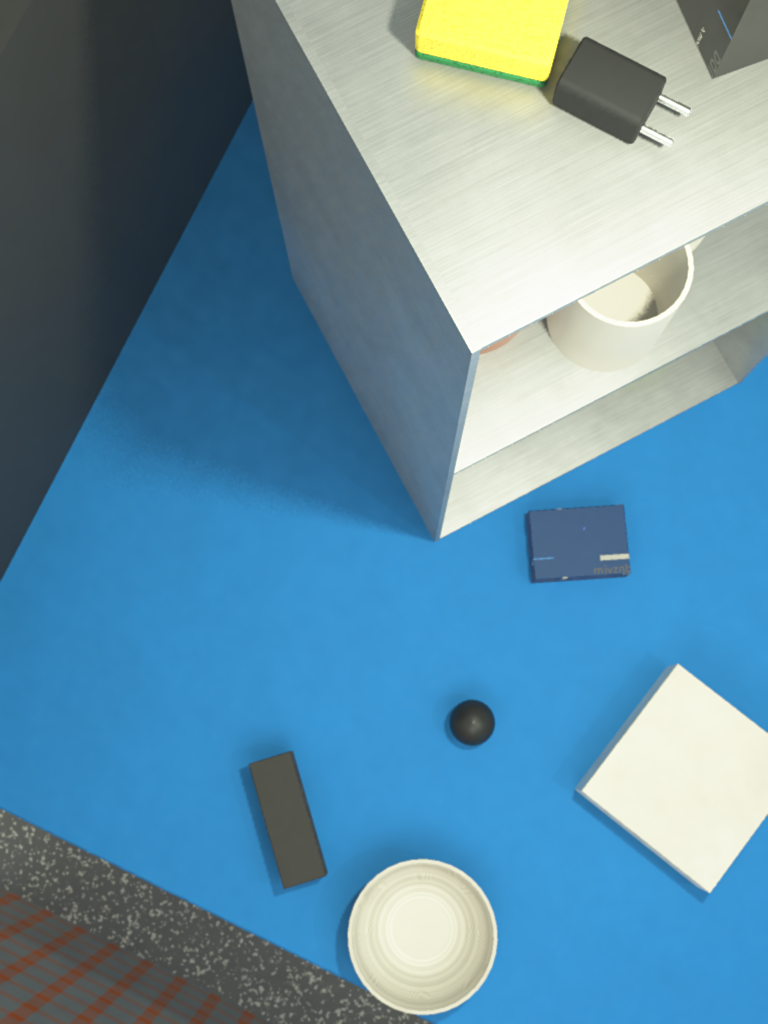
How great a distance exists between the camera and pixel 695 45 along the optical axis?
682mm

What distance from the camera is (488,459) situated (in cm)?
128.4

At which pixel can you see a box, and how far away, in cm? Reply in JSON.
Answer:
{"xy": [578, 543], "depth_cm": 124.5}

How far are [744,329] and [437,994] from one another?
0.67 meters

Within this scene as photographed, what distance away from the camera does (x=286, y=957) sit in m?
1.86

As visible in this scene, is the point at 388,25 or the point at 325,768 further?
the point at 325,768

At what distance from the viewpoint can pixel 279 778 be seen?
1202mm

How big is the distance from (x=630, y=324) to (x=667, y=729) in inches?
18.34

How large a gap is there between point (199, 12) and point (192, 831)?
2.401 ft

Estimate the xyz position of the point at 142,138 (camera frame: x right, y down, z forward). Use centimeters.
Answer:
(-20.6, -31.8, 112.0)

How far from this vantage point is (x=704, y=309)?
0.98 meters

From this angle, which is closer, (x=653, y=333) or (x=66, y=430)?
(x=653, y=333)

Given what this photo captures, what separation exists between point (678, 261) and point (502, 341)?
0.14m

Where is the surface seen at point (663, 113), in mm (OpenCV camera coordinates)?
(143, -205, 676)

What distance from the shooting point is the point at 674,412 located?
129.0 centimetres

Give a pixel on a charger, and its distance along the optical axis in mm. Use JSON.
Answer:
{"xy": [613, 92], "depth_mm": 652}

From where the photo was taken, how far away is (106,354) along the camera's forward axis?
4.178 ft

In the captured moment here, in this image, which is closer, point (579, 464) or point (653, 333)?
point (653, 333)

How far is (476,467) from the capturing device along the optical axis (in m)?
1.28
